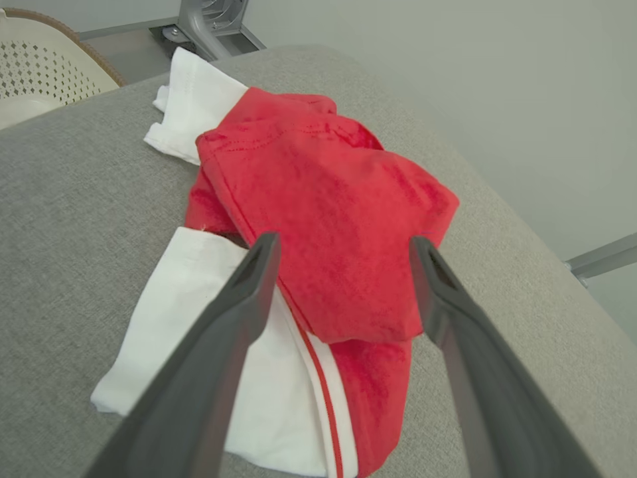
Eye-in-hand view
measured depth of the spot at (299, 67): 0.328 m.
measured depth of the spot at (345, 453): 0.157 m.
measured depth of the spot at (28, 340): 0.142 m.
measured depth of the spot at (406, 58): 0.592 m.
